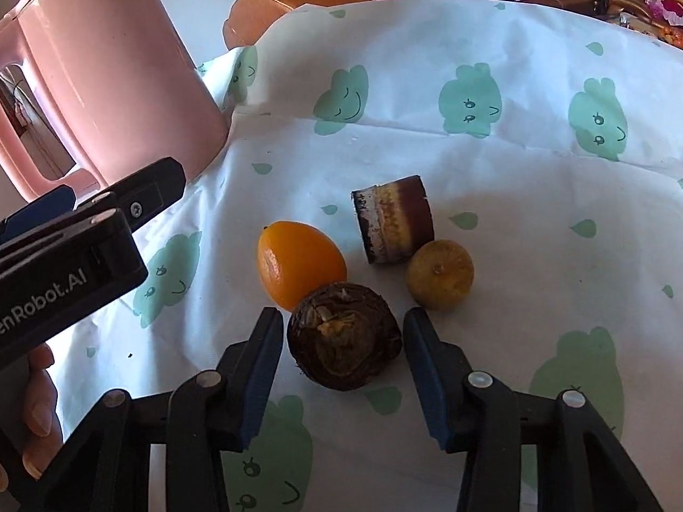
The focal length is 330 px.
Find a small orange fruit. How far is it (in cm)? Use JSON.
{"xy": [297, 257], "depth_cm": 11.9}
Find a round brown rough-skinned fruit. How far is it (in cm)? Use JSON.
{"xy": [344, 334], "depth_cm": 9.9}
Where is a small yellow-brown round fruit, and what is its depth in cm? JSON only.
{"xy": [439, 279], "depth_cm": 11.2}
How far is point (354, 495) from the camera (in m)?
0.086
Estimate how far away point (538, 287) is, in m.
0.119
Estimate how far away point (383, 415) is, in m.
0.104
